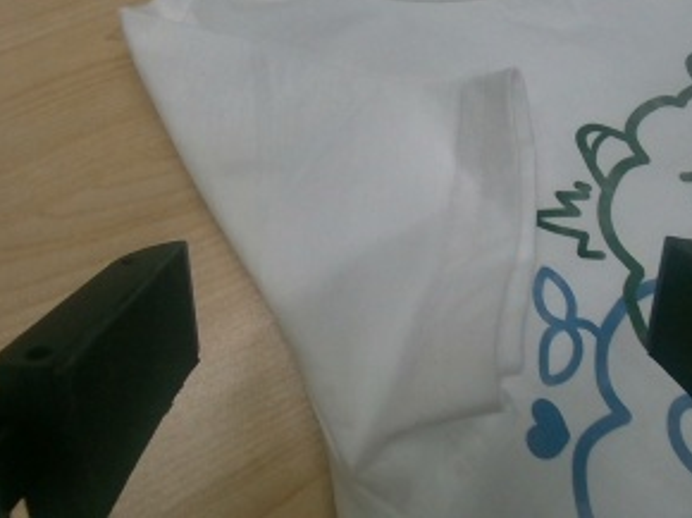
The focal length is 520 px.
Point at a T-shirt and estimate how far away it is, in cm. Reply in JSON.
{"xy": [464, 115], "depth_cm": 16.8}
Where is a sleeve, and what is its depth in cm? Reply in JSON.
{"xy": [361, 170], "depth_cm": 15.9}
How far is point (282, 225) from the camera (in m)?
0.151
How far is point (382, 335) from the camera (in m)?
0.142
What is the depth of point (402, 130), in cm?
16.5
